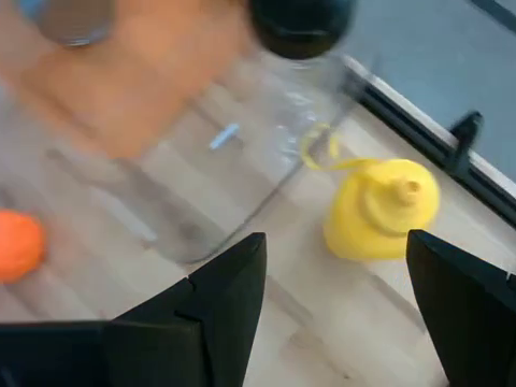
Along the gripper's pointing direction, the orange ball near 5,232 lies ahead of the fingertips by 18.9 centimeters.
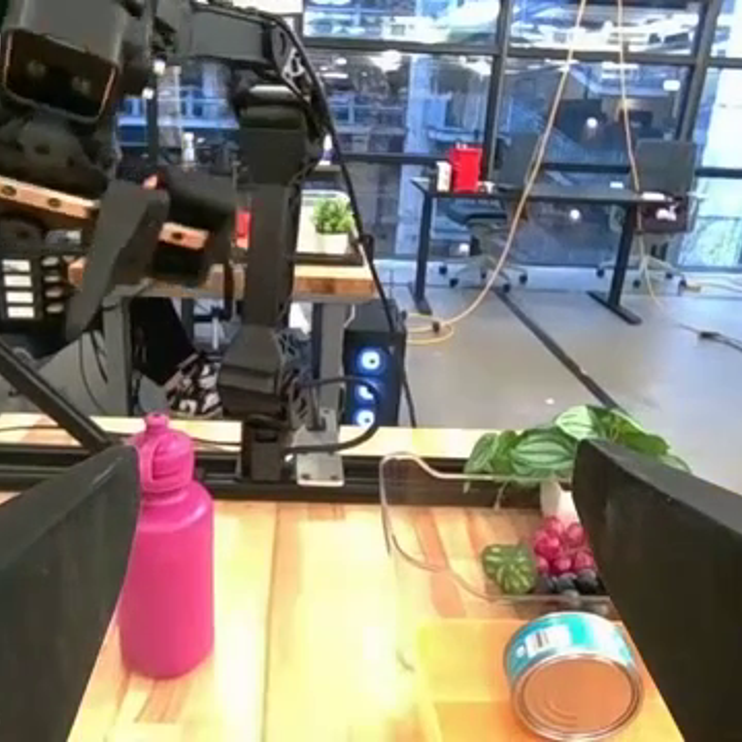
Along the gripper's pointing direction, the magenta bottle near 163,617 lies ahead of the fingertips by 27.8 centimeters.
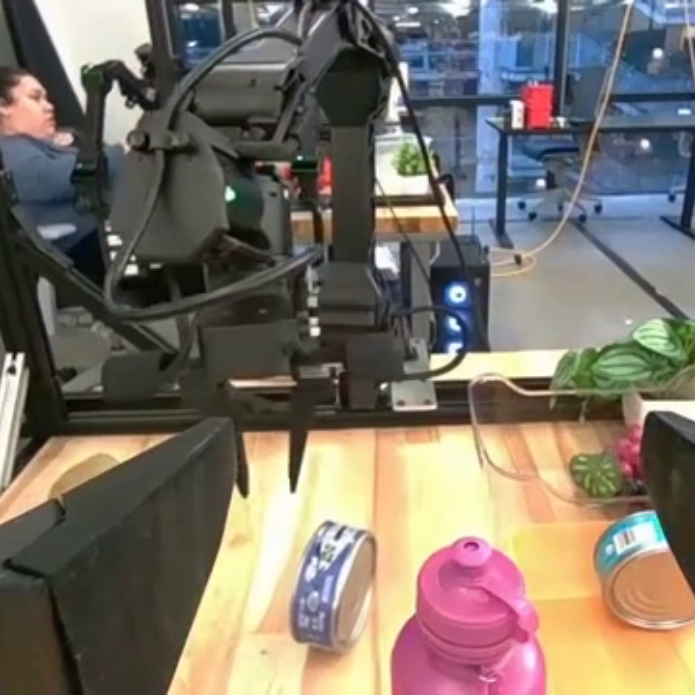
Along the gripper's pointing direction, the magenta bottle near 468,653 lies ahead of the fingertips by 9.8 centimeters.
